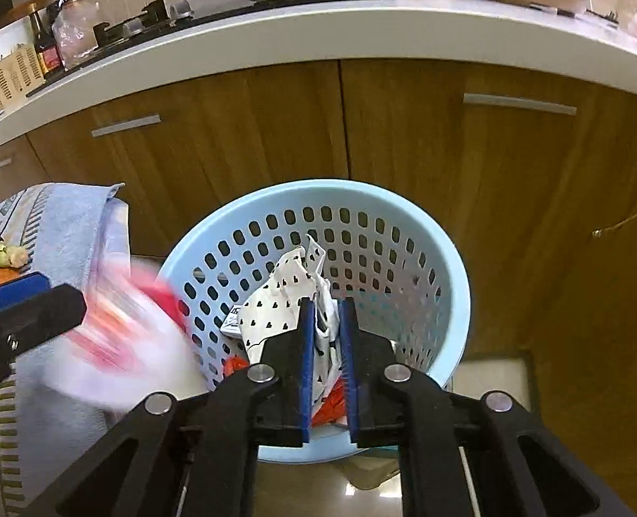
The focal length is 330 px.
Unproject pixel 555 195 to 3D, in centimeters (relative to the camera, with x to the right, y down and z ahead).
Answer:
(31.3, -7.7, 34.7)

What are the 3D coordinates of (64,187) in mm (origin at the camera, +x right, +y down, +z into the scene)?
(-314, -80, 309)

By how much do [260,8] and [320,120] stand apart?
0.530 feet

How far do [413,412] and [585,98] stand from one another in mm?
378

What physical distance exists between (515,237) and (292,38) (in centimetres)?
39.3

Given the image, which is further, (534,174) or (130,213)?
(130,213)

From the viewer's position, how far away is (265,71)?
296mm

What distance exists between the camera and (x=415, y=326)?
1.079ft

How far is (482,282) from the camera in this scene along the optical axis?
1.656 feet

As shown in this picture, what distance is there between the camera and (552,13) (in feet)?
0.899

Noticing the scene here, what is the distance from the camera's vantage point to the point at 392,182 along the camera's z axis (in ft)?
1.270

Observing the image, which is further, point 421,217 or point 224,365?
point 224,365

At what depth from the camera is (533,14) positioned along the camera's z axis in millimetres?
238

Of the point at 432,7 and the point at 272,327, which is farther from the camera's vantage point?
the point at 432,7

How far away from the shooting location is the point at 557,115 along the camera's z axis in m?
0.265

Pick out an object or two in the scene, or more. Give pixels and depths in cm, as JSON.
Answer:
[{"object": "light blue perforated basket", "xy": [328, 189], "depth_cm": 32.6}]

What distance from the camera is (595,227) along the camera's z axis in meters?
0.367

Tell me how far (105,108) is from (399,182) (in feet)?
1.345
